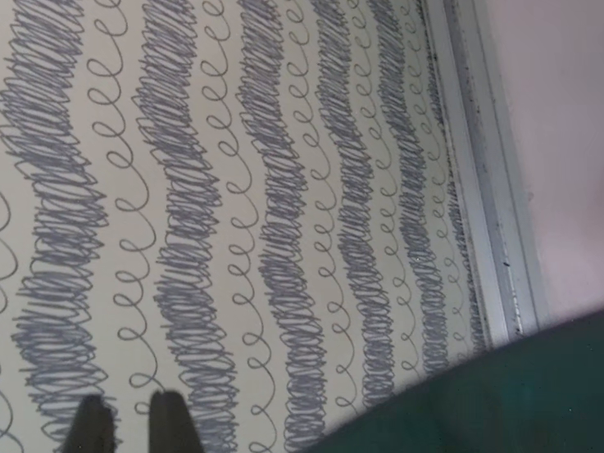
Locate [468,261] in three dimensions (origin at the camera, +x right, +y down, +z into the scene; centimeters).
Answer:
(9.4, 1.6, 39.5)

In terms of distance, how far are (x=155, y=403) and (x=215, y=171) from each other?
15.0cm

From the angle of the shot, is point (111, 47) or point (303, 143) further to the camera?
point (303, 143)

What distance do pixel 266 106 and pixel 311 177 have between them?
0.04m

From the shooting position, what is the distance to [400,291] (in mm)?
334

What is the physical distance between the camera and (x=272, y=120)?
264 mm

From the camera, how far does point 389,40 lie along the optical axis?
0.35 meters

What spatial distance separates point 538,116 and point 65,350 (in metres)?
0.24

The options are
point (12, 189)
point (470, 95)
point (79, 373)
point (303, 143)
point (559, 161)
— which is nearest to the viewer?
point (12, 189)

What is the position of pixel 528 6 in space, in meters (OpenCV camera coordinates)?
(0.104, -0.101, 0.296)

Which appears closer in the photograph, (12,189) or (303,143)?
(12,189)

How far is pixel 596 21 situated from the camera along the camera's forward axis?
28.3cm

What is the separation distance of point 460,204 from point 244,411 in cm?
20.6

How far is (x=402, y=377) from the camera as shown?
1.086 feet

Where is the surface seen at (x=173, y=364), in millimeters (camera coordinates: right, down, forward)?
(-50, 49, 218)

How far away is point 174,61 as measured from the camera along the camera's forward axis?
22.0cm

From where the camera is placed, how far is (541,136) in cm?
30.6

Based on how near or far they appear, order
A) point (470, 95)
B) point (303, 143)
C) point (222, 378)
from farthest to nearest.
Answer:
point (470, 95), point (303, 143), point (222, 378)

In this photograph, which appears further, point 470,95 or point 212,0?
point 470,95

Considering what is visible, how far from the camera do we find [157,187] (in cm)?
21.3

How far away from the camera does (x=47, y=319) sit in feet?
0.58

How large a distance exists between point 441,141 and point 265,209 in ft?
0.54

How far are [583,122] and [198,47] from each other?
17.8 centimetres
